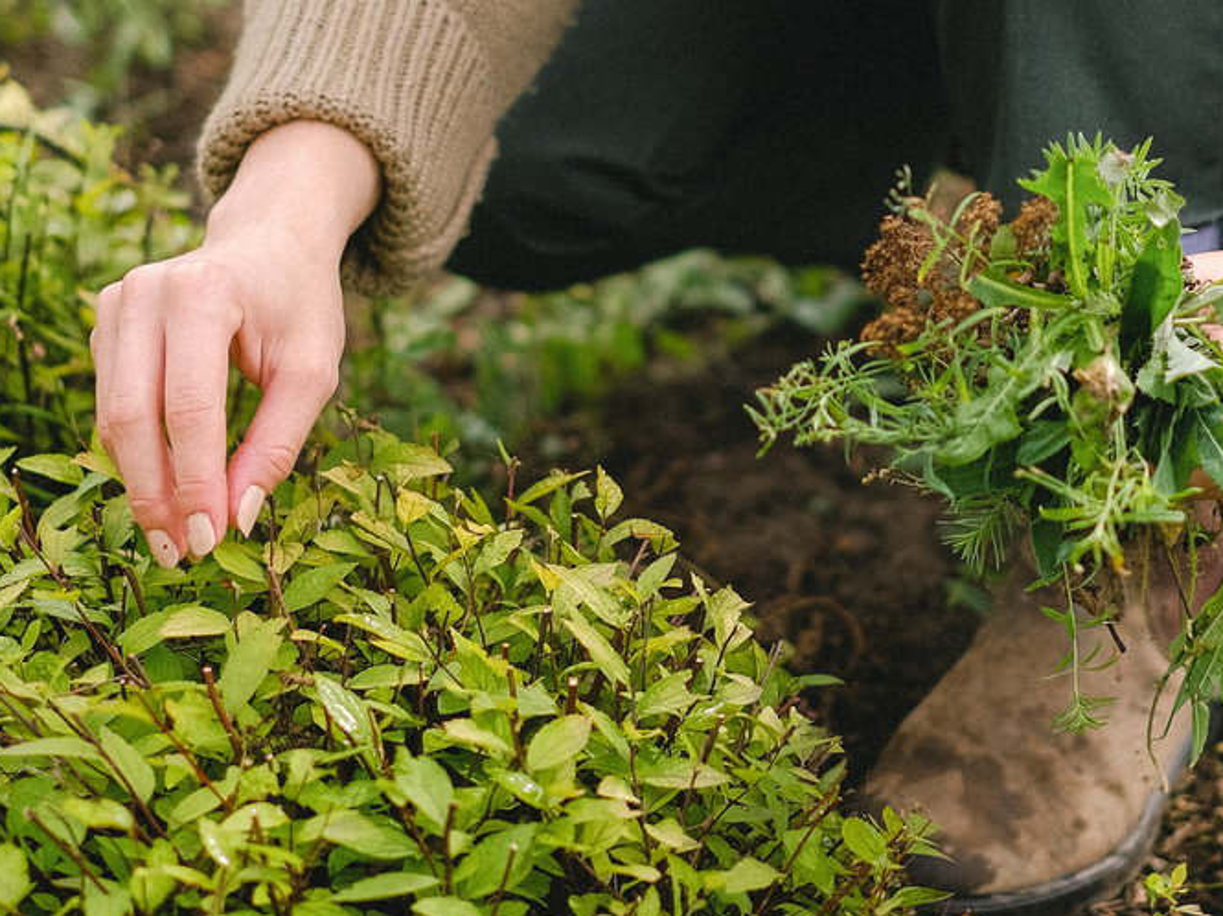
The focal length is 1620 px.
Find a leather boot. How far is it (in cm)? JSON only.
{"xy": [1032, 769], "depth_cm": 71.6}
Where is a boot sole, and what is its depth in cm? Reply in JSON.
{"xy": [1073, 883], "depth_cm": 69.2}
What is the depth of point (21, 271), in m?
0.748
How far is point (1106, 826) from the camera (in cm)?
70.5
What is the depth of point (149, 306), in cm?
58.0
